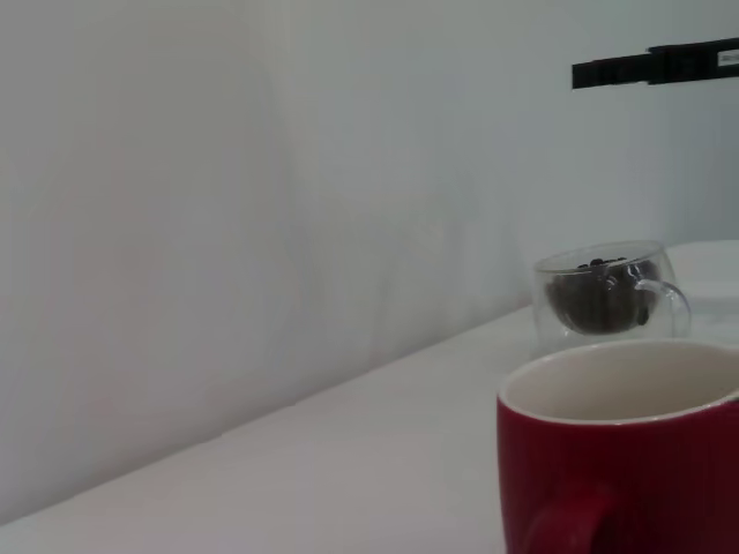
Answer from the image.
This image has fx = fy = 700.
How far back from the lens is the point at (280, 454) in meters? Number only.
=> 0.494
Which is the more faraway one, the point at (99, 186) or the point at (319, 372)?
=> point at (319, 372)
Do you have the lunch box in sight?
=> no
